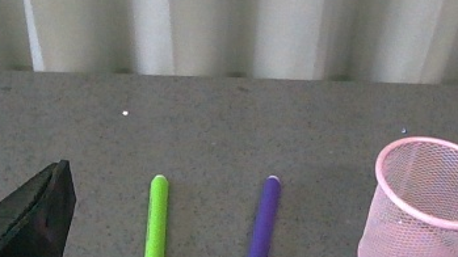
Self-check: in my camera frame, up or down to aim at the purple pen at (259, 241)? Down.
quick check: the green marker at (152, 244) left or right of the tool tip Left.
How big a vertical shift, in the tool frame, aims the gripper at the green marker at (152, 244)? Down by 10.2 in.
